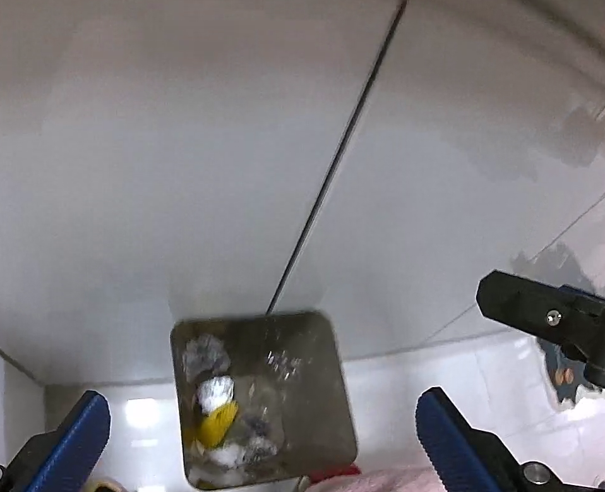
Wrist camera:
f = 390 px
Out of the square metal bin at x=331, y=384 and point x=429, y=150, the one further from the camera is the square metal bin at x=331, y=384.
The distance of point x=136, y=35 from the square metal bin at x=331, y=384 is about 15.6 inches.
Taking depth into account, point x=424, y=355 and point x=32, y=60 are 35.7 inches apart.
Point x=154, y=373 lies at roughly 23.7 inches from the camera.
Depth comparison of point x=136, y=35 and point x=467, y=396: the farther is point x=467, y=396.
The range from the camera to point x=32, y=60 is 5.3 inches.
Seen from the camera, point x=424, y=355 lies at a depth of 34.0 inches.
The depth at point x=195, y=138 is 8.4 inches.
